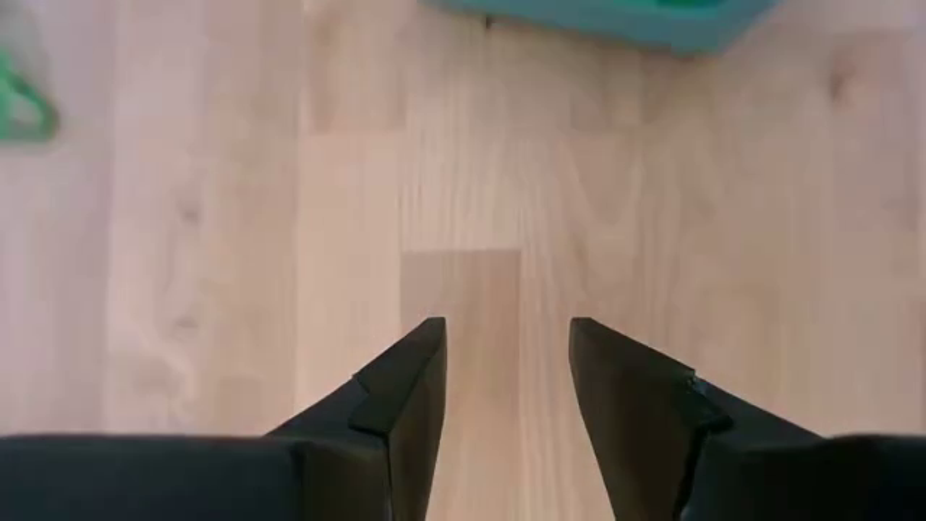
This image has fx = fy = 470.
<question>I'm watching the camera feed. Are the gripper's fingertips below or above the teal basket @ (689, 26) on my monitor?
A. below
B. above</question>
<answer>A.</answer>
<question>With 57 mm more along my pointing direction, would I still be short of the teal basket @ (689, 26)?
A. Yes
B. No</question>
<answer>A.</answer>
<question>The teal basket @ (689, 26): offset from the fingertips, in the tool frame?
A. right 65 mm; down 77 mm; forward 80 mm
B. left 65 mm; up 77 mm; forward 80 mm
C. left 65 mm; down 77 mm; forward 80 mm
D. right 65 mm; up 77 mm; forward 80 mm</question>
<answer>D.</answer>
